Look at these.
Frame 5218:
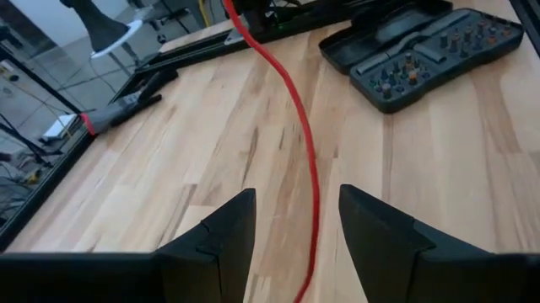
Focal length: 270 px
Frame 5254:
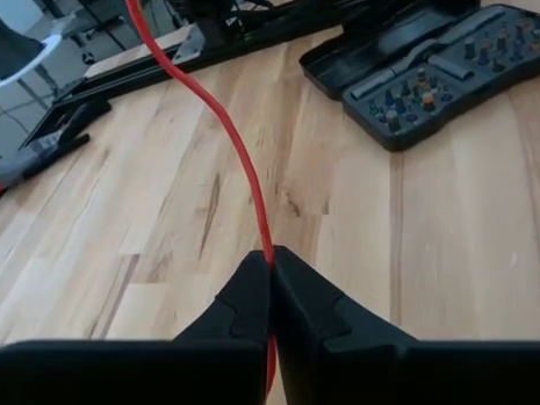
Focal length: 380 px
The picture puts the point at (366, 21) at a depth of 42.7 cm.
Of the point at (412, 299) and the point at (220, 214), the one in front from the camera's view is the point at (412, 299).
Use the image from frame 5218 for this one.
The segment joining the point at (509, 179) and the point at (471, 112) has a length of 7.8 cm.
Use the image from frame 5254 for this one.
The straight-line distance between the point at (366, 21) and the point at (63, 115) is 56.0 cm.
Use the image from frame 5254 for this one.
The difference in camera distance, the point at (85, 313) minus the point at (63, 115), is -35.2 cm.
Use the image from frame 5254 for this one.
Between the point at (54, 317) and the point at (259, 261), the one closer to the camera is the point at (259, 261).
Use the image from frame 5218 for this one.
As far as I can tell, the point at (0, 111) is 271.3 cm from the camera.
